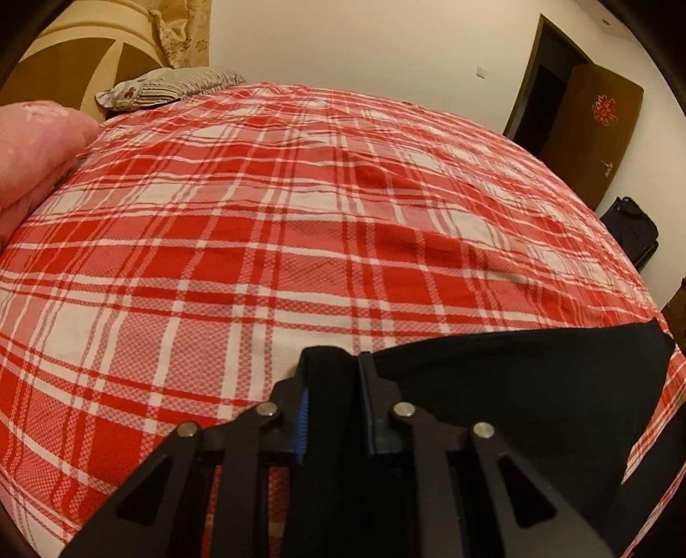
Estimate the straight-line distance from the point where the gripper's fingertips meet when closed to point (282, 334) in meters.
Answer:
0.030

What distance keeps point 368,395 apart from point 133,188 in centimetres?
29.3

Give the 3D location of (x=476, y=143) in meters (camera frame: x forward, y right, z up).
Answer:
(0.628, 0.438, 0.462)

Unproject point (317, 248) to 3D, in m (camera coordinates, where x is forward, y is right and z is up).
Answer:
(0.179, -0.012, 0.030)

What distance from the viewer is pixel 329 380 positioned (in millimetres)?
108

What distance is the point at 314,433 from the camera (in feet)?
0.307

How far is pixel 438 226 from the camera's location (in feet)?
0.740

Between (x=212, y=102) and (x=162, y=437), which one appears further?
(x=212, y=102)

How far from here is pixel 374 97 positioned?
0.875m

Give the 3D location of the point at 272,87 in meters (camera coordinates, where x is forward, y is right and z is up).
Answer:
(0.715, -0.227, 0.740)

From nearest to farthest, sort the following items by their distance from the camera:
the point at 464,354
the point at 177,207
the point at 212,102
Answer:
the point at 464,354 → the point at 177,207 → the point at 212,102

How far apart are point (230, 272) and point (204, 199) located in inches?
3.81

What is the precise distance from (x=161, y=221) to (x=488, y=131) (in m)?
1.453

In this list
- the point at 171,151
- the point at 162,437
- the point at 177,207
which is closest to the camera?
the point at 162,437

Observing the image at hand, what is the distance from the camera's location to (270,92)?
2.056ft

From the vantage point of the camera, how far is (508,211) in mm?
317

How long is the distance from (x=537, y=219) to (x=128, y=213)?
565mm

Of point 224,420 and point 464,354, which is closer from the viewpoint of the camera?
point 224,420

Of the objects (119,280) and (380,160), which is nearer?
(119,280)

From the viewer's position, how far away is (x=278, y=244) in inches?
6.94

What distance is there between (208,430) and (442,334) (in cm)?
13.5

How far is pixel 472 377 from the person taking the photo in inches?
4.75

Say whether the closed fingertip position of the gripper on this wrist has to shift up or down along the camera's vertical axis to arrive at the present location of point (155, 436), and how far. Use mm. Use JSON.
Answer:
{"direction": "down", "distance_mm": 31}

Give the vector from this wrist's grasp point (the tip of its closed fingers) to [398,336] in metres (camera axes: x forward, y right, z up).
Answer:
(0.014, 0.036, 0.010)

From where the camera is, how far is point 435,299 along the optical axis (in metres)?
0.167

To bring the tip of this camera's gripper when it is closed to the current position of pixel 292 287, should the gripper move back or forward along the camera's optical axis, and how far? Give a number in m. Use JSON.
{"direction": "forward", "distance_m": 0.023}

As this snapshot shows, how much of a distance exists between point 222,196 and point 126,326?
0.139 metres
